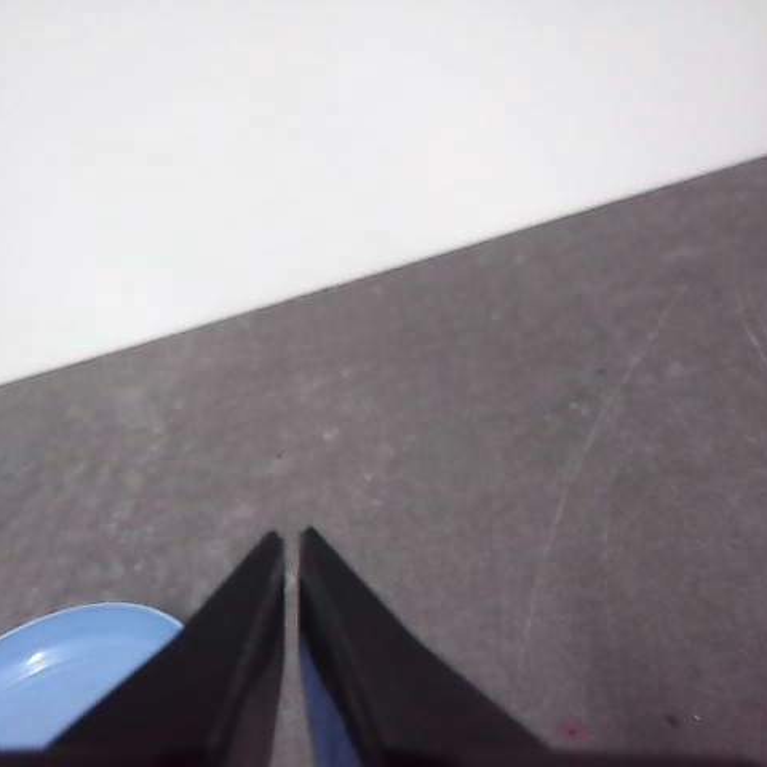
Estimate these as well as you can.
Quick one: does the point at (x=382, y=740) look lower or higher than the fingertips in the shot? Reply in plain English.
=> The point at (x=382, y=740) is lower in the shot.
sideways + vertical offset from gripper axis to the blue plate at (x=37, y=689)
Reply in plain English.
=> The gripper is lined up with the blue plate at (x=37, y=689) once it moves 5.4 inches left and 9.0 inches down.
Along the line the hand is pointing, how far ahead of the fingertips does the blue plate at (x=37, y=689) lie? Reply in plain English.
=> Moving straight along its axis, the tool tip reaches the level of the blue plate at (x=37, y=689) after 8.0 inches.
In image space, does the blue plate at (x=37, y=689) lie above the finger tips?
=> No.
